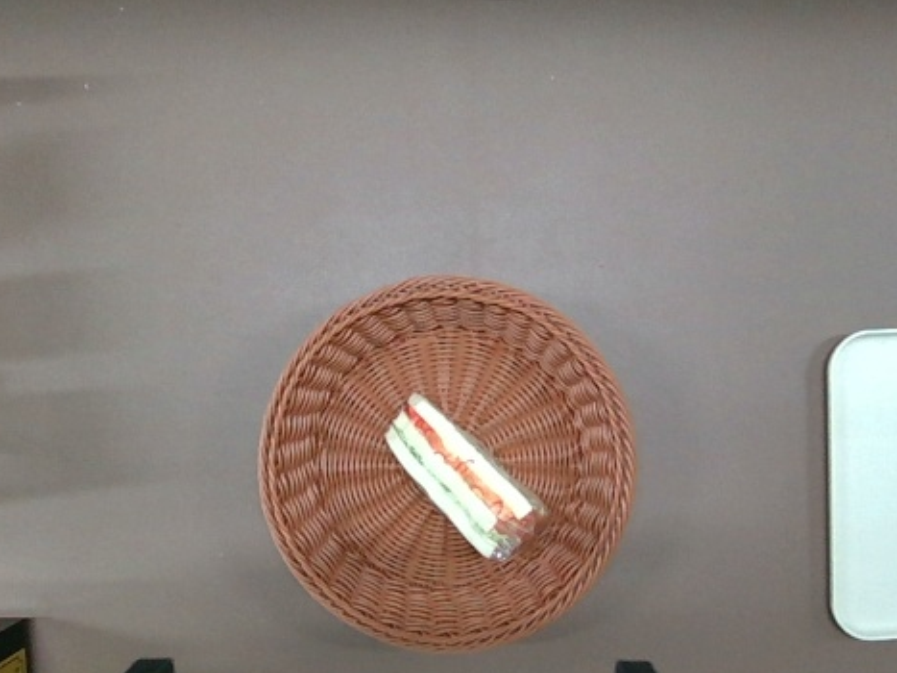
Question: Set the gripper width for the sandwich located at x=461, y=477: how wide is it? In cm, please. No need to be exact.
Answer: Roughly 5 cm

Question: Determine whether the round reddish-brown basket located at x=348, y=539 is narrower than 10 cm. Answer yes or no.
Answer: No

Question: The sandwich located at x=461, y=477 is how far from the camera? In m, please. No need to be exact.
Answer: Roughly 0.54 m

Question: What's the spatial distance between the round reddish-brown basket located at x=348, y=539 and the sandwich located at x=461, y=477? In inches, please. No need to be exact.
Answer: Roughly 5 in

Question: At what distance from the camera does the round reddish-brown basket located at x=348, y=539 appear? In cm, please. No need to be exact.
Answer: Roughly 63 cm

